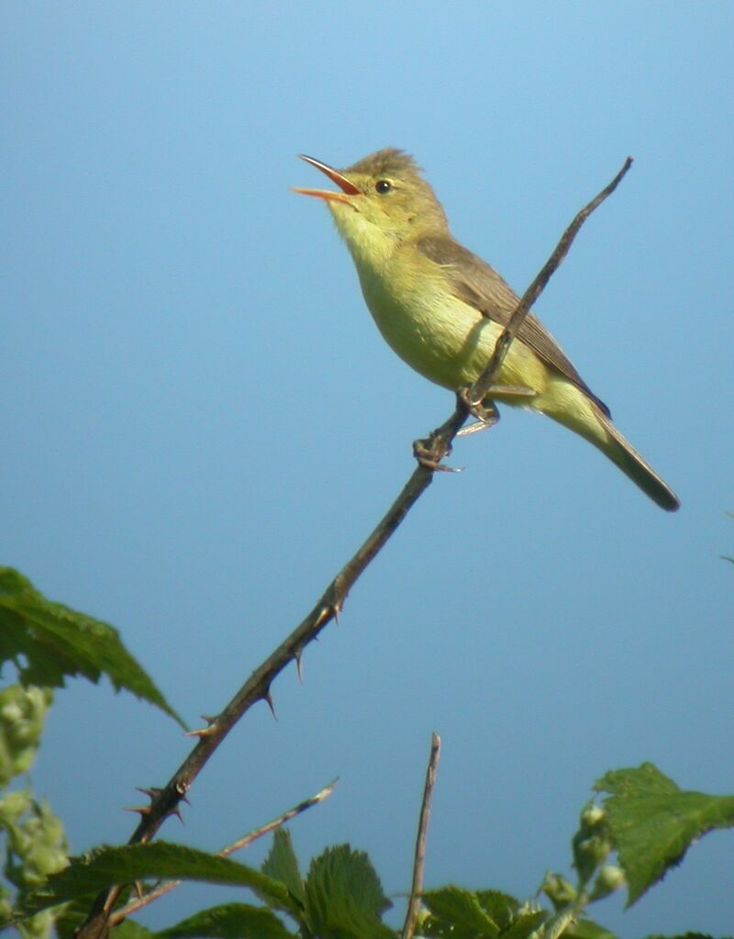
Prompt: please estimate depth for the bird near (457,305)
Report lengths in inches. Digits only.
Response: 15.4

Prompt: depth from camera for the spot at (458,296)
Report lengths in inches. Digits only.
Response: 15.6

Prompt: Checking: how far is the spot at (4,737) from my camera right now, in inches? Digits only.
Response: 7.7

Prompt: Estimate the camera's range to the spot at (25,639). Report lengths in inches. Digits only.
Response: 7.8

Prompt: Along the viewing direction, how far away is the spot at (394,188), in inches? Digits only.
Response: 17.3

